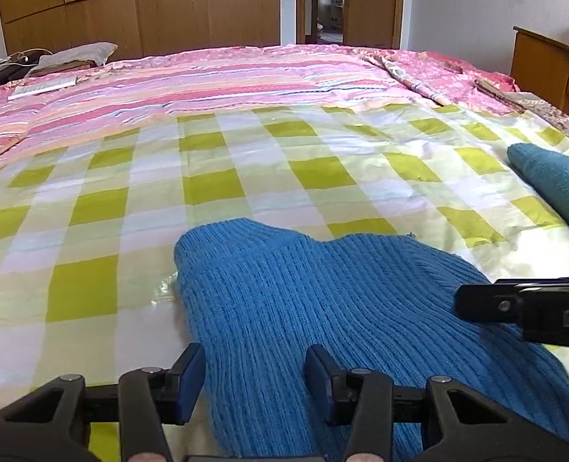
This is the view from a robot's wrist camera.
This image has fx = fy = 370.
Depth-wise, which is further back, the surface at 151,157 or the surface at 480,32?
The surface at 480,32
Work out how far the surface at 126,21 is from the surface at 60,434.
230.0 centimetres
Which lies at a shorter distance from the camera: the surface at 75,117 or the surface at 100,176?
The surface at 100,176
please estimate depth for the surface at 60,434
5.6 centimetres
Estimate depth: the surface at 126,21.
176.7 centimetres
Tell me how far into the scene the surface at 209,346 sits, measured from the camera.
16.8 centimetres
How far apart are the surface at 480,32 and the surface at 100,176 in real space, point to point?
260.5 centimetres
